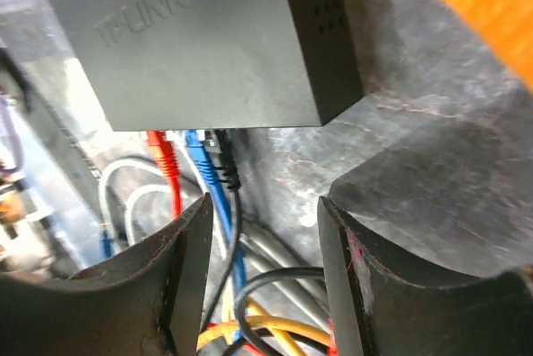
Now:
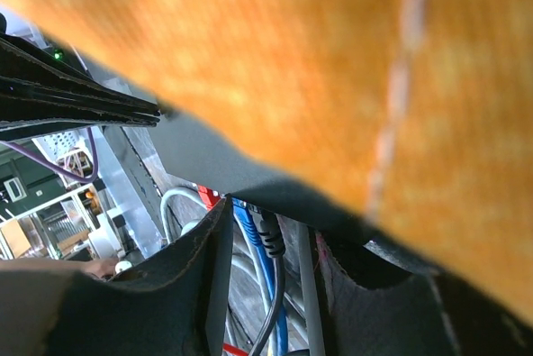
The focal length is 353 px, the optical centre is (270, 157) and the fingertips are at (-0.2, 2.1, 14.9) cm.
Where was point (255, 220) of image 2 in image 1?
[212, 156]
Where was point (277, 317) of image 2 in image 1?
[235, 259]
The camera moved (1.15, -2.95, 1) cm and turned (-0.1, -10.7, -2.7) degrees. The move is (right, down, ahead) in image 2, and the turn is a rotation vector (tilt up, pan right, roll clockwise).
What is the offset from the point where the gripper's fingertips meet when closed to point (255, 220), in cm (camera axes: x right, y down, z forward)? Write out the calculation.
Same point in image 1: (212, 156)
Lens distortion: small
With the camera's turn undone = (212, 156) rotated by (0.1, 10.7, 2.7) degrees = (279, 154)
Disparity in y = 154 - 220 = -66 px
Pixels from centre = 154 - 157 = -3 px
Depth = (focal length * move down - pixels from centre * move ahead) / disparity = (353 * (-2.95) - (-3) * 1) / (-66) = (-1041.35 - (-3)) / (-66) = -1038.35 / (-66) = 15.7 cm
Right of the camera = (x - centre x) * depth / focal length = (255 - 270) * 15.7 / 353 = -0.7 cm
Down from the camera = (y - centre y) * depth / focal length = (220 - 157) * 15.7 / 353 = 2.8 cm
Offset = (right, down, depth) - fingertips = (-0.7, 2.8, 15.7) - (-0.2, 2.1, 14.9) = (-0.5, 0.7, 0.8) cm
Between the fingers? maybe
